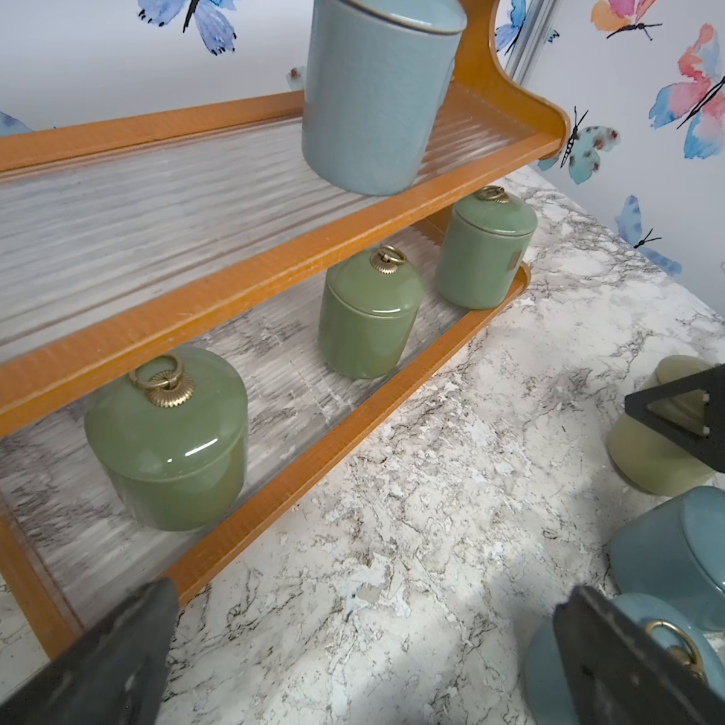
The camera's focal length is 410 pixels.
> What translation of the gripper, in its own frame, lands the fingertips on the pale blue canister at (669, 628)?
Right by 151 mm / down by 109 mm / forward by 62 mm
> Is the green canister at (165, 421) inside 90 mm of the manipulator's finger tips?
No
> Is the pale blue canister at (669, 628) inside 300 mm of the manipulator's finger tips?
Yes
